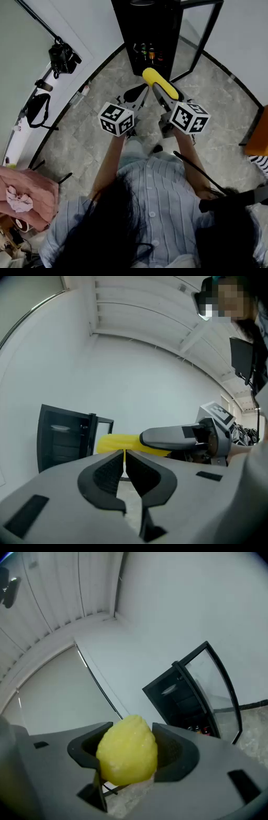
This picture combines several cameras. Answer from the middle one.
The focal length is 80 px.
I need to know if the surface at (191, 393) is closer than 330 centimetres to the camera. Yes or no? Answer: yes
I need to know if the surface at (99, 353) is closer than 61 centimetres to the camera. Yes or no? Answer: no
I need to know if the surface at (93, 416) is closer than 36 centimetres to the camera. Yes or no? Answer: no
